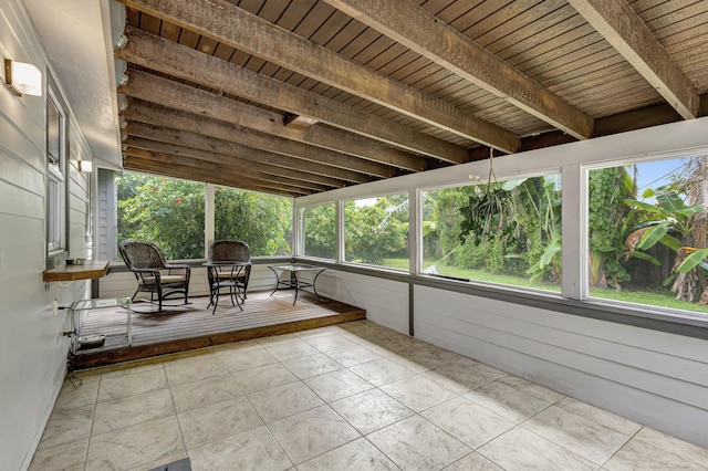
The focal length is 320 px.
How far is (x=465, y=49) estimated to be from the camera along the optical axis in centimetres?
186

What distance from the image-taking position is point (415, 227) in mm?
4566

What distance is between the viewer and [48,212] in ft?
7.52

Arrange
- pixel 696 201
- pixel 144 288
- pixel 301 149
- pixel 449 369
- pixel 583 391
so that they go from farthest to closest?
1. pixel 144 288
2. pixel 301 149
3. pixel 449 369
4. pixel 583 391
5. pixel 696 201

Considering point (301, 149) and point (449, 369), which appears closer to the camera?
point (449, 369)

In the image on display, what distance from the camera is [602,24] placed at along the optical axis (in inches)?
56.9

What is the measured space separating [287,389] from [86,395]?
1.73m

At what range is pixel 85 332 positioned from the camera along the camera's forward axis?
414 cm

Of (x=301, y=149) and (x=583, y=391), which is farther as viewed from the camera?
(x=301, y=149)

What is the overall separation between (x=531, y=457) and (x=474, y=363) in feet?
4.96

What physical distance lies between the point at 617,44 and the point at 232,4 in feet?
6.40

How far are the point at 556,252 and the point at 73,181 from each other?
491 centimetres

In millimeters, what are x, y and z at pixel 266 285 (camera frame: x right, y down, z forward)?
(-1980, 1133, 7281)

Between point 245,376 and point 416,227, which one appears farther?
point 416,227

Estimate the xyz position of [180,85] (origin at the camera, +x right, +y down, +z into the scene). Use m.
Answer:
(-1.45, -1.25, 2.70)

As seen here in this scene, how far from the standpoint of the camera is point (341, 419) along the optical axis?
251cm

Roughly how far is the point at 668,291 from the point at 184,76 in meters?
3.84

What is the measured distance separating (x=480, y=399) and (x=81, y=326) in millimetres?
4912

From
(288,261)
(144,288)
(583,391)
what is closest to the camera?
(583,391)

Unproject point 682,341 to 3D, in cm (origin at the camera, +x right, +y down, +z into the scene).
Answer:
(235, 76, 231)

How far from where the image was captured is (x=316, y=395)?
2877 mm

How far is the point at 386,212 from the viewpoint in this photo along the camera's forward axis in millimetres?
5195

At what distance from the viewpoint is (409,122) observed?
10.5 ft
